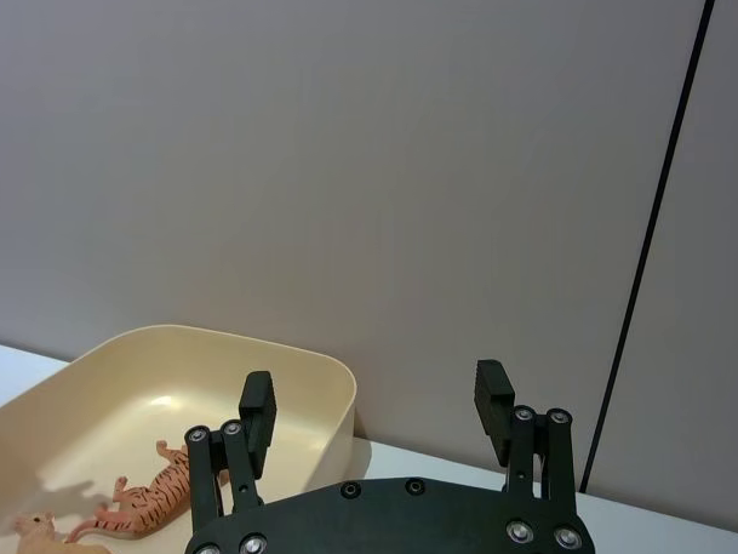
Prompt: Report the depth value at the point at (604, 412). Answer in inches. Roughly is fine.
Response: I'd say 14 in.

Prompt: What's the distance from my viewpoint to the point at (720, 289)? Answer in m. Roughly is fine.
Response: Approximately 0.29 m.

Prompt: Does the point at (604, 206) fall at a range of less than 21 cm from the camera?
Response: no

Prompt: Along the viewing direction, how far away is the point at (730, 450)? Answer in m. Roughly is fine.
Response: Depth: 0.33 m.

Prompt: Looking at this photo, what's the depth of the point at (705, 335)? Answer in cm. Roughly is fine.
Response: It's about 30 cm away.

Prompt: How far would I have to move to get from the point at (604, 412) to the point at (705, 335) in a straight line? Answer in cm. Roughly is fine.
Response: Just about 9 cm.

